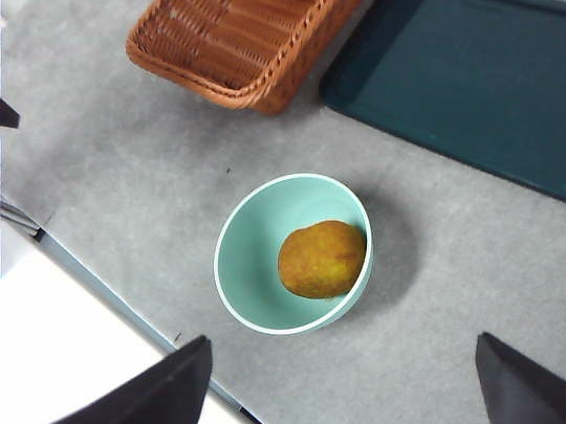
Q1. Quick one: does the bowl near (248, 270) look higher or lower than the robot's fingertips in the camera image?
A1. The bowl near (248, 270) is higher in the camera image.

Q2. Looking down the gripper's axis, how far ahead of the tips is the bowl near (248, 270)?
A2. Roughly 23.4 cm ahead of the tips.

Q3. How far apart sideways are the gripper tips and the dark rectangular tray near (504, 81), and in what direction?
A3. About 13.0 cm to the right.

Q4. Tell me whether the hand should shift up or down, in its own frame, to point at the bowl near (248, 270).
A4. Move the gripper down.

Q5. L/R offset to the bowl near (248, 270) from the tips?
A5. About 7.6 cm to the left.

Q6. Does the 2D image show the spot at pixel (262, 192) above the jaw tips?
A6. Yes.

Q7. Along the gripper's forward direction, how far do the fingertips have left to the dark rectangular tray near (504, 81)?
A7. Approx. 29.9 cm.

